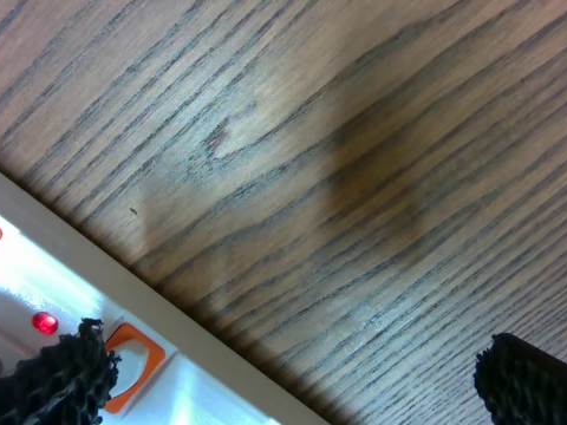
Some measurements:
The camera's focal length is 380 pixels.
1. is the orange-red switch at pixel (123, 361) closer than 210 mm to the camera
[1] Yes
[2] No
1
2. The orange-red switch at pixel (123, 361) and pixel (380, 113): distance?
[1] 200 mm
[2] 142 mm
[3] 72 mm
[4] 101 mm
4
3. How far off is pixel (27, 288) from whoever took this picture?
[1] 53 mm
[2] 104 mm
2
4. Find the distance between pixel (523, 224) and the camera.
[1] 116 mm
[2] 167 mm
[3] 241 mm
1
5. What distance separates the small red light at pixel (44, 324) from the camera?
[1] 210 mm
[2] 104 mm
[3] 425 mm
2
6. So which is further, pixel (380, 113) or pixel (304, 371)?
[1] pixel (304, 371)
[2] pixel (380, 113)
1
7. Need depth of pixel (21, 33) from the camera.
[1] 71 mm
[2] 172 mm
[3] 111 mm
3
